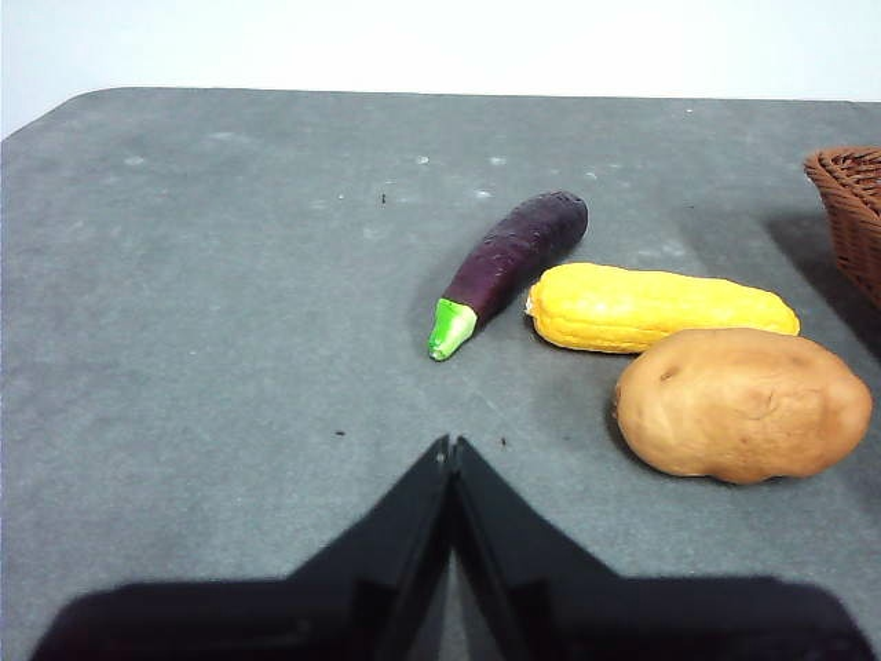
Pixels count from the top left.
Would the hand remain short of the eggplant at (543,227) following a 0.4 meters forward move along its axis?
no
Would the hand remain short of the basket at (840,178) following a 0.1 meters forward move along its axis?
yes
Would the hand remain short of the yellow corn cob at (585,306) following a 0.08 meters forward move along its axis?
yes
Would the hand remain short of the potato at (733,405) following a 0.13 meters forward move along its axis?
no
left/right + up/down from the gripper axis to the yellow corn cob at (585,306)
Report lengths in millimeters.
right by 66, then down by 23
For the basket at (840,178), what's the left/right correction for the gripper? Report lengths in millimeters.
right by 224
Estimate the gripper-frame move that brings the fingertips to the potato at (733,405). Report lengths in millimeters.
right by 103, then down by 34, then forward by 91
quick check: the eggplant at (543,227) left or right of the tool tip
right
